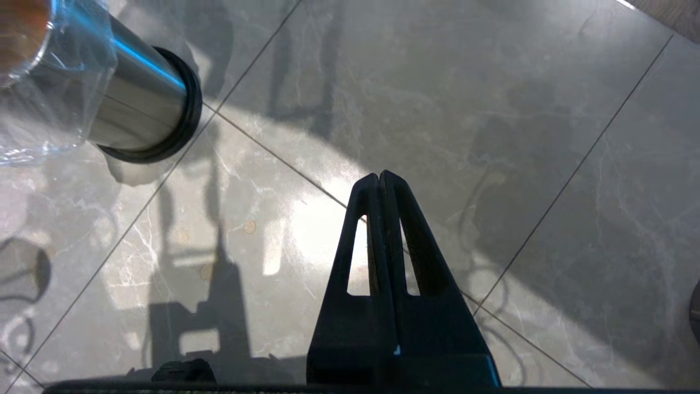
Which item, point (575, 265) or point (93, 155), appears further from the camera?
point (93, 155)

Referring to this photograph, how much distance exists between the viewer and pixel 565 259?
0.59m

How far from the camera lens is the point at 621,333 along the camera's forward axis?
1.913 feet

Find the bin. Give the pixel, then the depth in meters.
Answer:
(136, 115), 0.532 meters

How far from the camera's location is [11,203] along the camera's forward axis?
66.3 centimetres

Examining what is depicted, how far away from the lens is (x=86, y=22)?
406 millimetres

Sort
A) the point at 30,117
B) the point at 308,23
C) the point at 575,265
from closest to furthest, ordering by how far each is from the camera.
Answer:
the point at 30,117, the point at 575,265, the point at 308,23

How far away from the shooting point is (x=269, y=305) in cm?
62.1

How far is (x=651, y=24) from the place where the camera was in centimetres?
61.8

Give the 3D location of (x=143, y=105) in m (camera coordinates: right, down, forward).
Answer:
(-0.324, -0.145, 0.534)

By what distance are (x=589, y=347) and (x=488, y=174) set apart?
13.17 inches

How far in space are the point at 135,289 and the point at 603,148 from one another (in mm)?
874

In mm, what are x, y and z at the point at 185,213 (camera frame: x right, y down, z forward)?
(-310, 25, 643)

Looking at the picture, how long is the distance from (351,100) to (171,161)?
0.35 meters

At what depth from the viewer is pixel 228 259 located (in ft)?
2.07

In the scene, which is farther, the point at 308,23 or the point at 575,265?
the point at 308,23

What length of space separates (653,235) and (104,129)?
2.940 ft

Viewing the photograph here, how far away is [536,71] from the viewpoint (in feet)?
2.04
